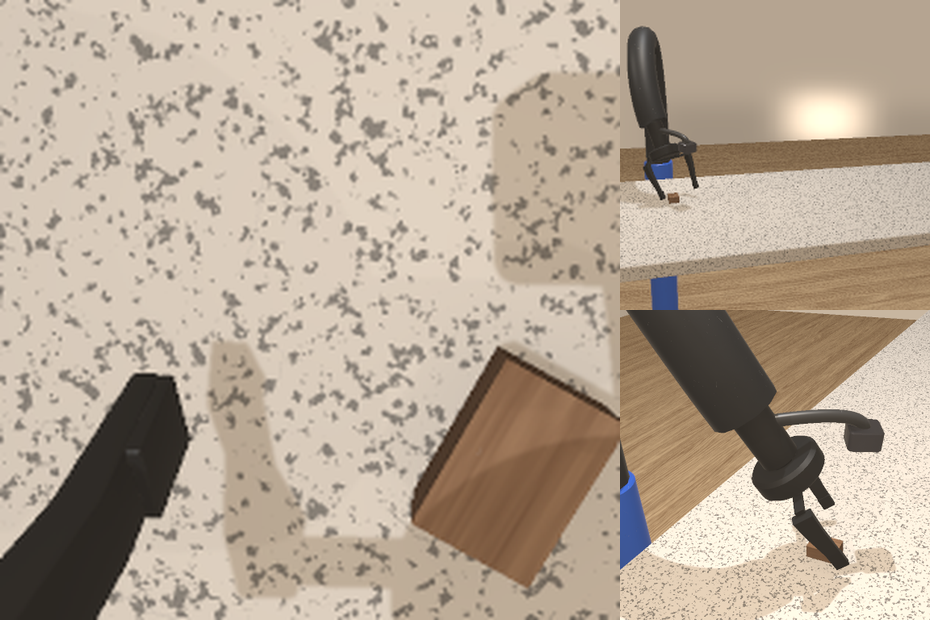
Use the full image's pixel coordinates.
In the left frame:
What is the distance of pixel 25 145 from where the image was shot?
0.144 metres

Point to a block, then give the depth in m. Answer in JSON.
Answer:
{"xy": [516, 469], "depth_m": 0.114}

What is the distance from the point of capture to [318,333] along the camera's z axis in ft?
0.444

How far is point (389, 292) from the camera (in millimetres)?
131

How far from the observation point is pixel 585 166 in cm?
12.1

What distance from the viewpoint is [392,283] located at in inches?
5.17
